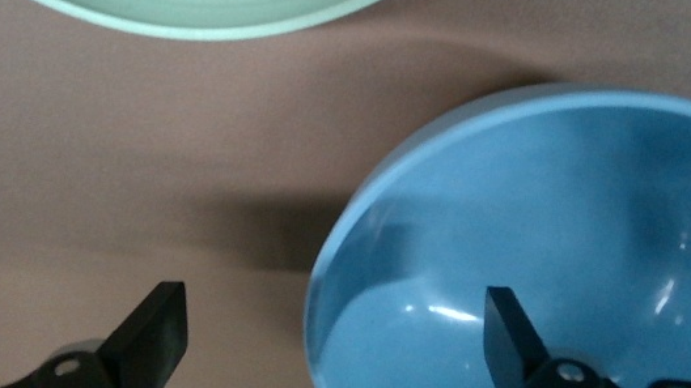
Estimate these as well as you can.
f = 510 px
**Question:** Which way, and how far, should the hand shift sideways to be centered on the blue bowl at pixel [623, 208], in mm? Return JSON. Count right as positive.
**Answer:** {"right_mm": 92}

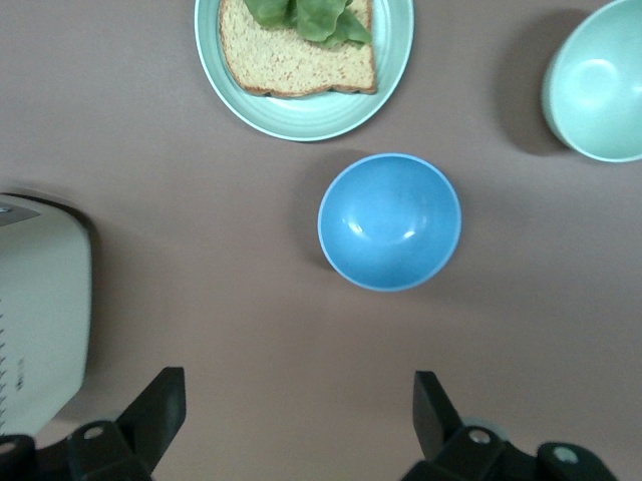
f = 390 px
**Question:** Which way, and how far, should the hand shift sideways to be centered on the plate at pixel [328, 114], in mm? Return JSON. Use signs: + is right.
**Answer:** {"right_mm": 14}

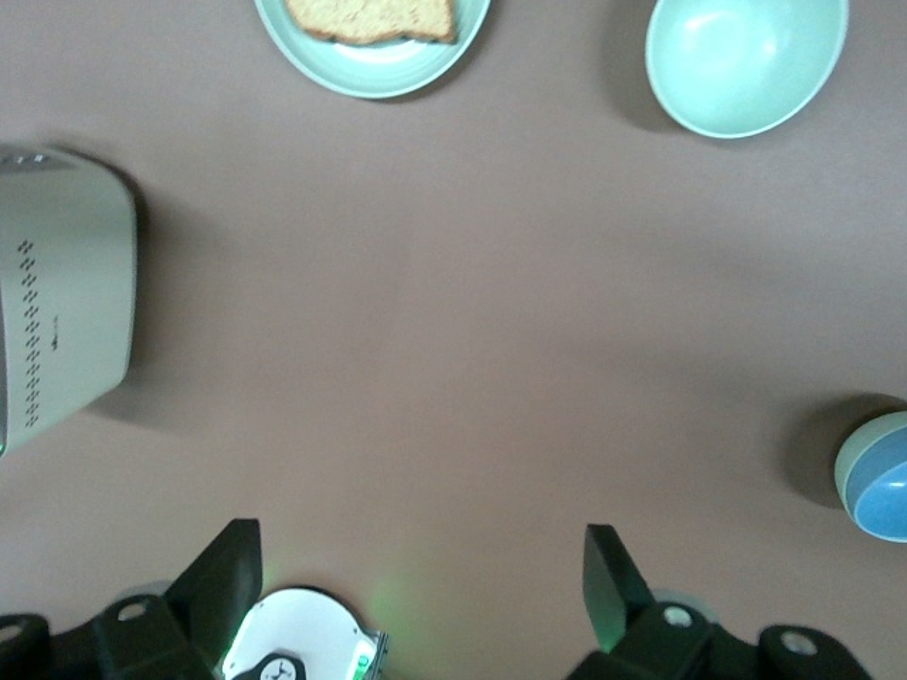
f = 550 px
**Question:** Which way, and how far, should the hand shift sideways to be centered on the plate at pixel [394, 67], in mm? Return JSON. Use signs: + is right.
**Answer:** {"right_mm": -44}

